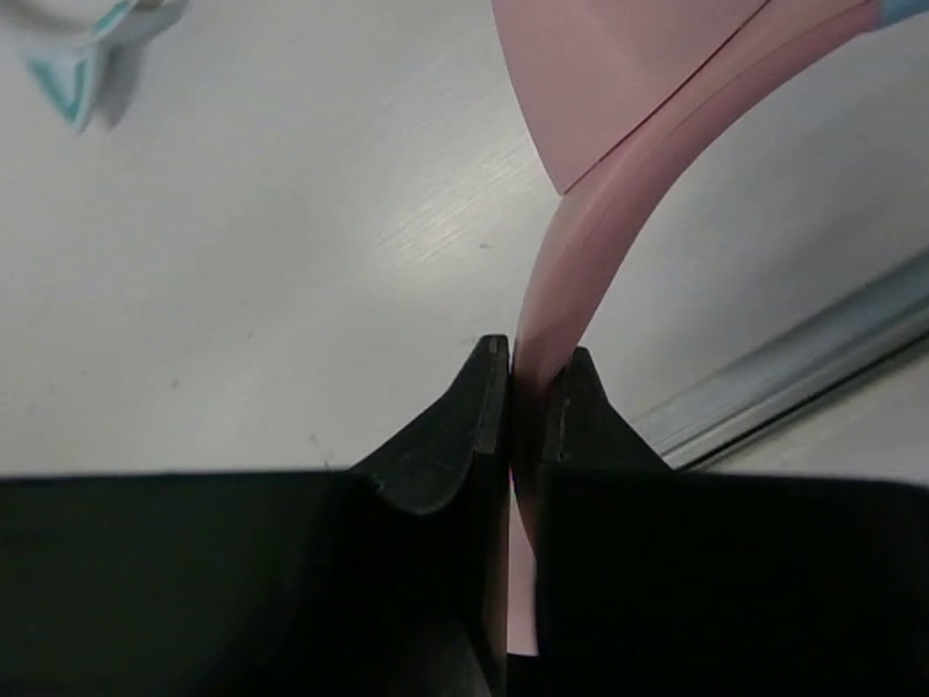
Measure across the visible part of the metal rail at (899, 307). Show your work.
Real size ≈ 3.8 cm
Edges: (880, 275), (919, 341)
Apparent size = √((919 − 880)² + (341 − 275)²) = 77 px
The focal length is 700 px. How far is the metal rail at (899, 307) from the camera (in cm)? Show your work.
Depth = focal length × real size / apparent size = 700 × 3.8 / 77 = 34.5 cm
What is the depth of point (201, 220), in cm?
38.5
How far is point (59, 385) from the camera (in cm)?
42.8
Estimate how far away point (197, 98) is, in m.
0.369
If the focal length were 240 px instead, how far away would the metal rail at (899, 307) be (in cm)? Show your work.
Depth = focal length × real size / apparent size = 240 × 3.8 / 77 = 11.8 cm
